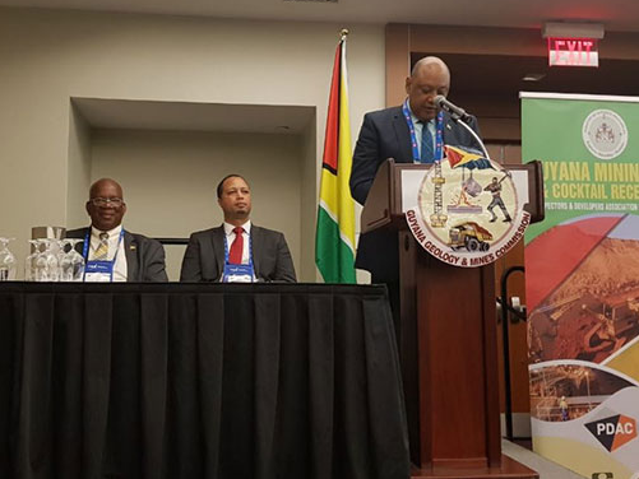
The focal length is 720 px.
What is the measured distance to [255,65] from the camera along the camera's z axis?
4.17m

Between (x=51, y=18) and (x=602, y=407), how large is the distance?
3443 millimetres

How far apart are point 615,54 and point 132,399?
377 centimetres

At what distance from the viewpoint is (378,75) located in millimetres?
4246

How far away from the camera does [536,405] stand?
2.89 meters

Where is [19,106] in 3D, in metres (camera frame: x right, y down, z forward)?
(-1.68, -0.75, 3.96)

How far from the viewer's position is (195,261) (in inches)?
122

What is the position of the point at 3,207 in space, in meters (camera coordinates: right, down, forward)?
(-1.76, -0.18, 3.92)

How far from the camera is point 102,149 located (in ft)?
15.5

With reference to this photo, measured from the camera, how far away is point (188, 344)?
1.72m

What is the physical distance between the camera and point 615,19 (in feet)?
13.8

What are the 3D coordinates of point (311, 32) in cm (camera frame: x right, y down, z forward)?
(-5, -122, 423)

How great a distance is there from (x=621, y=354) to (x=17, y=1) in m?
3.50

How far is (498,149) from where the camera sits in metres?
5.02

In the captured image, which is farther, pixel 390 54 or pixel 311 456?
pixel 390 54

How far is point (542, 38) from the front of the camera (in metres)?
4.31

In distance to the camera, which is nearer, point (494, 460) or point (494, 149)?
point (494, 460)

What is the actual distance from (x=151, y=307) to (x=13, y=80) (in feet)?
9.23

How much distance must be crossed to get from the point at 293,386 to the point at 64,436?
55 cm

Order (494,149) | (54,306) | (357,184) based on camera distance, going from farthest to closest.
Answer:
(494,149), (357,184), (54,306)

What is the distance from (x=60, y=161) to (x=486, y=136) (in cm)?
279

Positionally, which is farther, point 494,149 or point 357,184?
point 494,149

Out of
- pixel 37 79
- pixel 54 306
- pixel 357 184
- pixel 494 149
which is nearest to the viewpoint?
pixel 54 306
